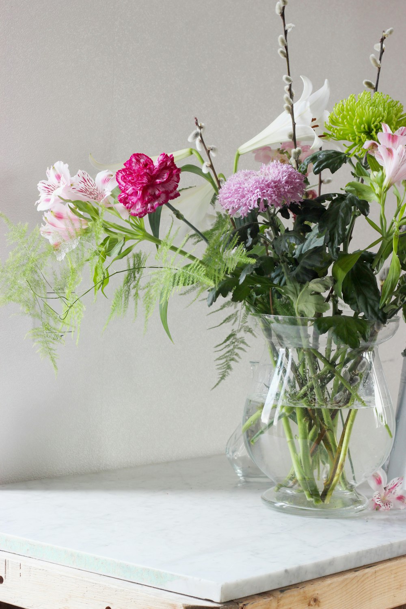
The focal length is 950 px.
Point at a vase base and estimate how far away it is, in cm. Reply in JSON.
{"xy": [311, 510], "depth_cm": 105.6}
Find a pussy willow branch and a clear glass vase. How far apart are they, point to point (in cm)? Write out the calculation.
Pussy willow branch: at (290, 84), depth ≈ 103.4 cm
Clear glass vase: at (317, 416), depth ≈ 105.4 cm
Offset in the image plane ≈ 36.6 cm
Depth offset = 105.4 − 103.4 = 2.0 cm
Distance = √(offset in the image plane² + depth offset²) = √(36.6² + 2.0²) = 36.7 cm
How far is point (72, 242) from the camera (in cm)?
100.5
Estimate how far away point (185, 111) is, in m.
1.355
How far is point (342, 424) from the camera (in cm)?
106.0
